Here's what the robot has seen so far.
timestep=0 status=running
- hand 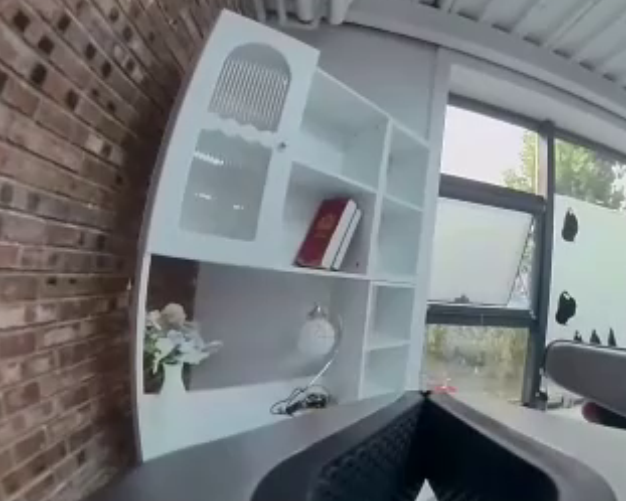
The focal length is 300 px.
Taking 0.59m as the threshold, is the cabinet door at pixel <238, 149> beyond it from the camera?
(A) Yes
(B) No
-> (A)
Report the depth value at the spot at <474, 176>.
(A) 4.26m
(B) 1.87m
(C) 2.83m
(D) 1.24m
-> (B)
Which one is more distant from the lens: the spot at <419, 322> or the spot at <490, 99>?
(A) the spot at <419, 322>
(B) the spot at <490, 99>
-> (B)
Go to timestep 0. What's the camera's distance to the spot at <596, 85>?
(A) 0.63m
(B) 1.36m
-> (B)
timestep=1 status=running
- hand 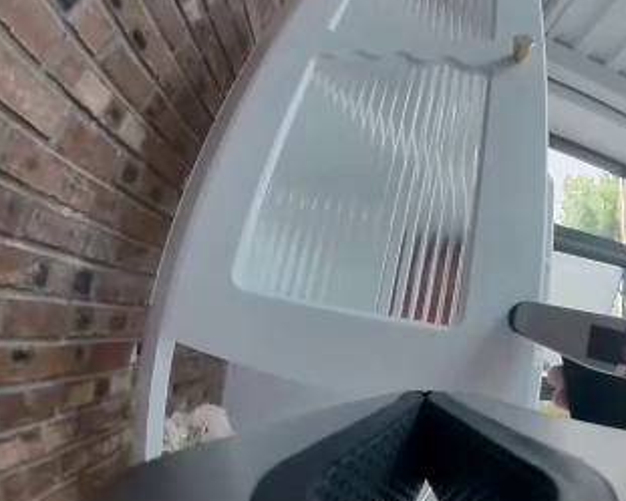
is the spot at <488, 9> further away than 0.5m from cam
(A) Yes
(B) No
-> (B)
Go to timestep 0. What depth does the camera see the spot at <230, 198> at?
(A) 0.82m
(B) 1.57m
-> (A)
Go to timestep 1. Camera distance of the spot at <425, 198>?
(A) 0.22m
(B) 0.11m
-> (A)
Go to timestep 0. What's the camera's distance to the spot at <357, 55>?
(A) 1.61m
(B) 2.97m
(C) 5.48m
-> (A)
